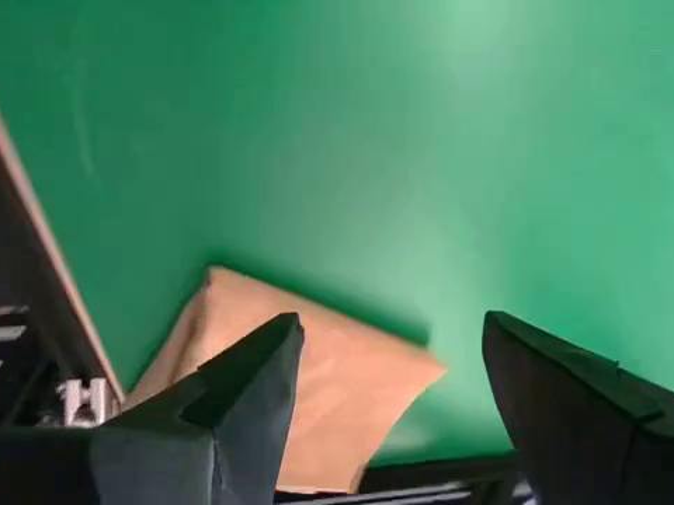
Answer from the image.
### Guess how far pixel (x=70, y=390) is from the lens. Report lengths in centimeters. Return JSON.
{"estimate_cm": 23.4}

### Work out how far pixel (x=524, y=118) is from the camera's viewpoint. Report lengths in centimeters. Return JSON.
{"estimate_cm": 17.2}

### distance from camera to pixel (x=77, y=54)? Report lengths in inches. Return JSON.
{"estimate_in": 5.8}

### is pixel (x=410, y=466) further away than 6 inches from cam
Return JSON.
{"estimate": true}

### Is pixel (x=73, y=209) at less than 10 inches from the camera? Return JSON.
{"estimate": true}

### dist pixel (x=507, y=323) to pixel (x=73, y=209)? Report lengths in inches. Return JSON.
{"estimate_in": 6.5}

